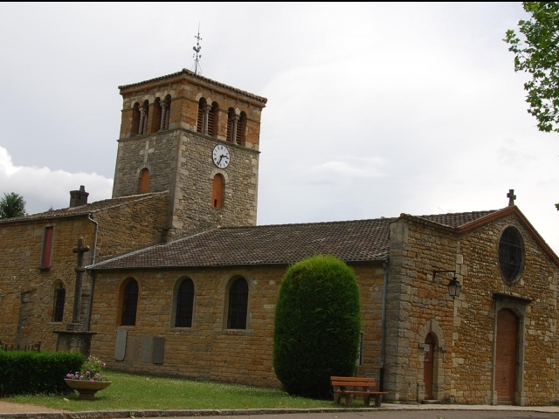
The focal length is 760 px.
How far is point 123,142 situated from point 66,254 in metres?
7.65

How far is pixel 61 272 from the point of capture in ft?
99.2

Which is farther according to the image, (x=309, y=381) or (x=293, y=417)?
(x=309, y=381)

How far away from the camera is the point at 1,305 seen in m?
32.1

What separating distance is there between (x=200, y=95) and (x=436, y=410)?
64.8 ft

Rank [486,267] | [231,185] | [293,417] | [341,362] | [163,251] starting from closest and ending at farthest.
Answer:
[293,417] < [341,362] < [486,267] < [163,251] < [231,185]

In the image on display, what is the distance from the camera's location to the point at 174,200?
107 feet

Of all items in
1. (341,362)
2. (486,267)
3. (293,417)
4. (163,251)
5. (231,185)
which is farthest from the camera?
(231,185)

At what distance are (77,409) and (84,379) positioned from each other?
2.07m

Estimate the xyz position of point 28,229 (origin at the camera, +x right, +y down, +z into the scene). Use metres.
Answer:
(-10.58, 0.83, 32.22)

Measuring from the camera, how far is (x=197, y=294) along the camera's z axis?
85.2 feet

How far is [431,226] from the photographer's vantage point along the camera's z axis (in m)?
22.3

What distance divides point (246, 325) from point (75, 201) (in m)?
14.5

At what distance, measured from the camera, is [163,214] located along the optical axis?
3225 cm

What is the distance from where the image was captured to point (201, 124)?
34.7 meters

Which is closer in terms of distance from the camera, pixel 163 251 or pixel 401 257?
pixel 401 257

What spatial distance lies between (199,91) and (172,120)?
193cm

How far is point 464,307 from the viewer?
77.1 ft

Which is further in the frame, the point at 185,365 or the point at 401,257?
the point at 185,365

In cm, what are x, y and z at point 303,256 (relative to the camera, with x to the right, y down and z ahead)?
(75, 146, 2386)

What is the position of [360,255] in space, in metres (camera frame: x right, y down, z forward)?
(2.36, 1.34, 22.34)

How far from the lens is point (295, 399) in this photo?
60.6 ft

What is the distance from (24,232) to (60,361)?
17.8m
